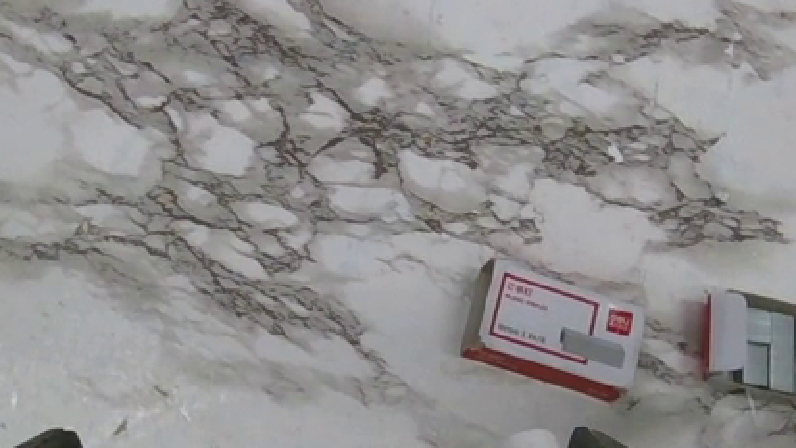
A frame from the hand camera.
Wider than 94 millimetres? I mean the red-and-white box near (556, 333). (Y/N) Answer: N
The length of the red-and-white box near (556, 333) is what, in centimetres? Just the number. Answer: 7.0
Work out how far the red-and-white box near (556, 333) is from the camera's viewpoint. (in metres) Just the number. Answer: 0.332
